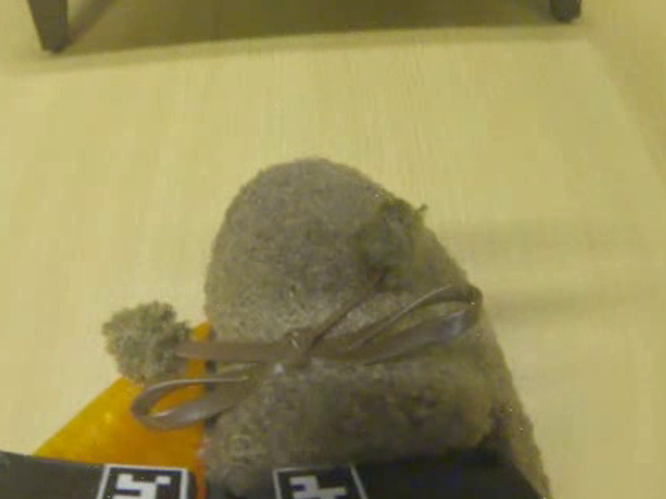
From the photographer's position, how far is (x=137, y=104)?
0.256 m

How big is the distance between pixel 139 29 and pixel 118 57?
3.3cm

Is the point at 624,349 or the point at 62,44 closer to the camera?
the point at 624,349

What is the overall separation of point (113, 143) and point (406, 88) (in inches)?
6.16

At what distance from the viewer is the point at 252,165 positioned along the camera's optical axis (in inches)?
9.12

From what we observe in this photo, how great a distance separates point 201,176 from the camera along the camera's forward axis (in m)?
0.229

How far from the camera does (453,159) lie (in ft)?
0.748

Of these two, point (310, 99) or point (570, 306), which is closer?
point (570, 306)

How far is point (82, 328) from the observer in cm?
18.9

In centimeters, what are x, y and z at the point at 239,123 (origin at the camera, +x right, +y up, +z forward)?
(-4.6, 7.2, 24.6)

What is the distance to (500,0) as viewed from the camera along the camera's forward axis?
0.294 meters

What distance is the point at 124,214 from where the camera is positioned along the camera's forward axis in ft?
0.717

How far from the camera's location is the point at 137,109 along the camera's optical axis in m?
0.254

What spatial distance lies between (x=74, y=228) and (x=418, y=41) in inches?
8.69

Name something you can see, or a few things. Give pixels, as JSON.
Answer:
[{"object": "fuzzy grey-brown slipper", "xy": [321, 303]}]

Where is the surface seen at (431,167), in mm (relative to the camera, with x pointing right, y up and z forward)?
(45, 41, 226)

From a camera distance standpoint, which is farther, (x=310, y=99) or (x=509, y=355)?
(x=310, y=99)

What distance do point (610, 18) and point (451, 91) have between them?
159mm
